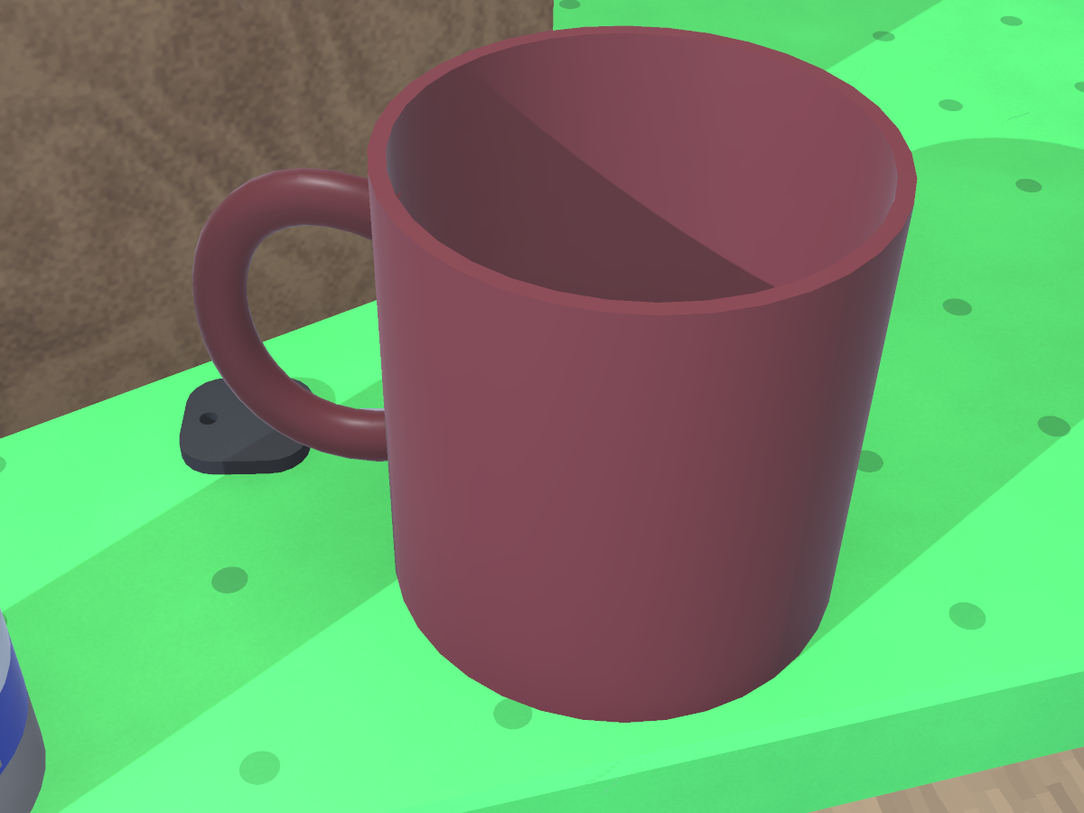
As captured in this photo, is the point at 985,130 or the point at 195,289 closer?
the point at 195,289

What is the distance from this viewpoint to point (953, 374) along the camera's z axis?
1.118ft

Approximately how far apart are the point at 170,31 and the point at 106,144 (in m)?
0.026

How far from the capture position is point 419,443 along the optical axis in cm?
24.5

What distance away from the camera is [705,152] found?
0.281 m

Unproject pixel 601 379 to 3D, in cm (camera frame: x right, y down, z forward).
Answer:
(0.9, -0.4, 21.3)

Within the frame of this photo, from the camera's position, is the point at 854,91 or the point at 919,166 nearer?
the point at 854,91

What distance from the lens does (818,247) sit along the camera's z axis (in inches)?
10.77

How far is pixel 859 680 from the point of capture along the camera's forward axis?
0.894 feet

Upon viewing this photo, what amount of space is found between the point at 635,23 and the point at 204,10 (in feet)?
0.694

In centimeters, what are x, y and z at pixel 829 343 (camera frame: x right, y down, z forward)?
(4.3, -0.9, 22.0)

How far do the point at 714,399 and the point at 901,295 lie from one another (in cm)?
16.3

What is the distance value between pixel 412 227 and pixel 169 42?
0.098 metres

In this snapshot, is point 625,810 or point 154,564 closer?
point 625,810

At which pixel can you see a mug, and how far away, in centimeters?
(593, 425), 21.9 centimeters

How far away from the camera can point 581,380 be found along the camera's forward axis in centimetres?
21.4

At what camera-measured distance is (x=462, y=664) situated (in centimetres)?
27.1

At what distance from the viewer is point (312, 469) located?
31.3 centimetres
